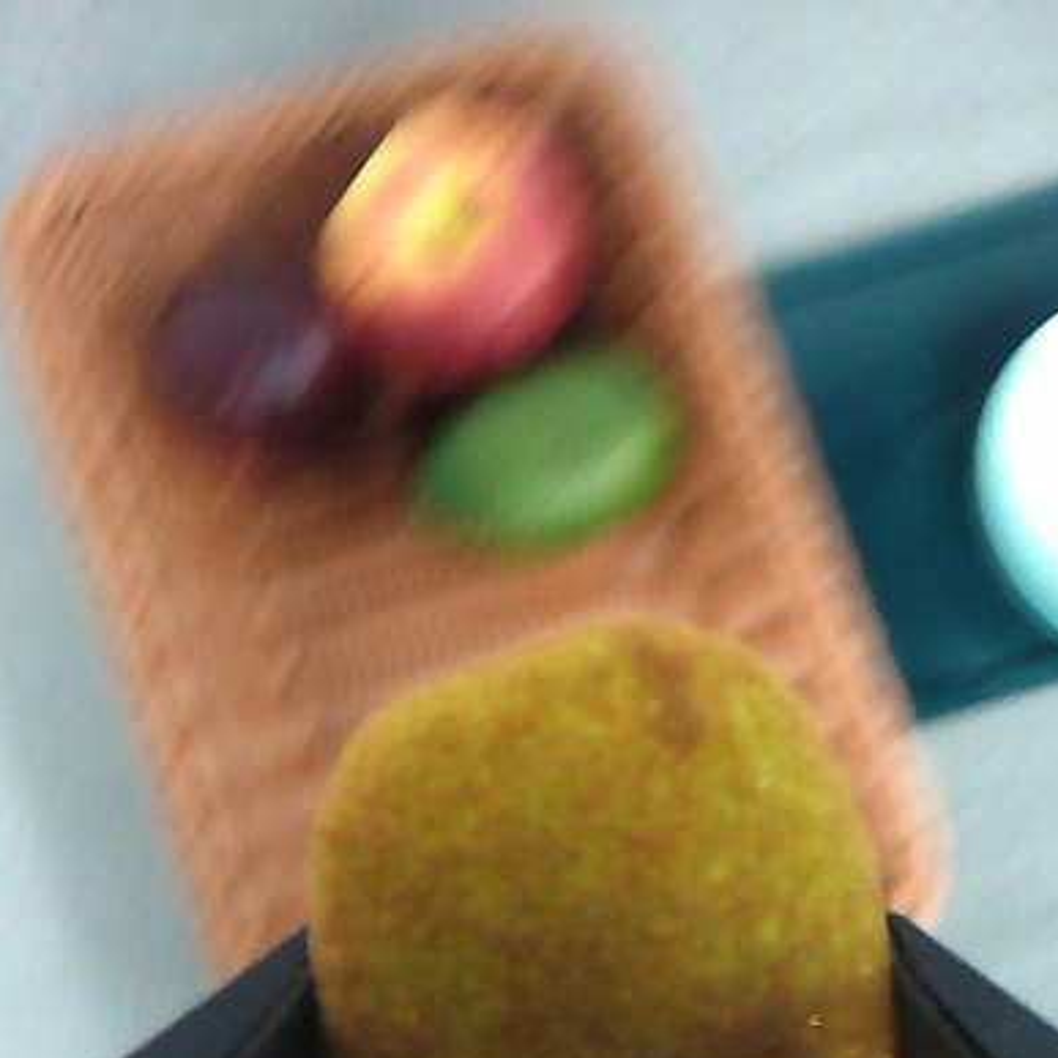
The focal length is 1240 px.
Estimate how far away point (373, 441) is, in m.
0.40
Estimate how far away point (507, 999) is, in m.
0.10
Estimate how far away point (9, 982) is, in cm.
39.0
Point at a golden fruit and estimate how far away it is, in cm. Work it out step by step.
Position in the image: (605, 958)
Edge pixels: (316, 977), (890, 960)
Size in the image = √((890 - 316)² + (977 - 960)²) = 574 px
Real size ≈ 5.0 cm
Depth = focal length · real size / size in the image = 1240 · 5.0 / 574 = 10.8 cm
